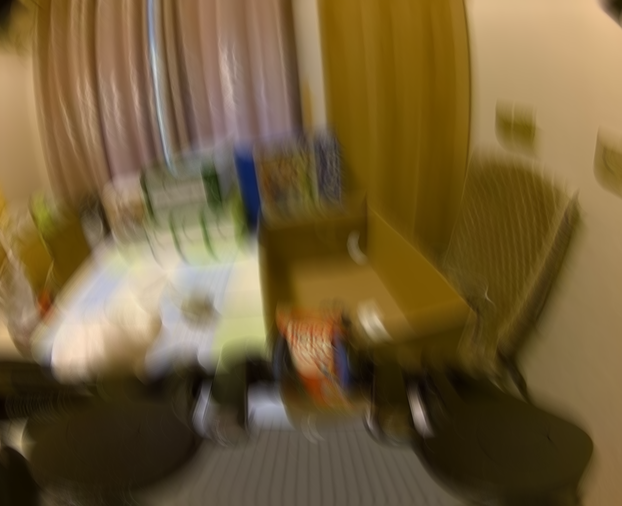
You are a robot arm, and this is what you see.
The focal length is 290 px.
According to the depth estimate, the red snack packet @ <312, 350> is 13 cm from the camera.
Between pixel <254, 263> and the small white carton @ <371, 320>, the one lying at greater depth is pixel <254, 263>.
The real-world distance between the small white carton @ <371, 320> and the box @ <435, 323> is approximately 15 cm.
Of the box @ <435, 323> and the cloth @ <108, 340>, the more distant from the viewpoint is the box.
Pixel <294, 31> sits 119 cm from the camera.
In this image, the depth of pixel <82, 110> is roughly 120 cm.
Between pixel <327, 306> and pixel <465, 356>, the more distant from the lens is pixel <465, 356>.
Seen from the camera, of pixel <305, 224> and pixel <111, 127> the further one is pixel <111, 127>.
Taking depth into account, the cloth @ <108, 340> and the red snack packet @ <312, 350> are 13 cm apart.
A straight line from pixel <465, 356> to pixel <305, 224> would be 63 cm long.
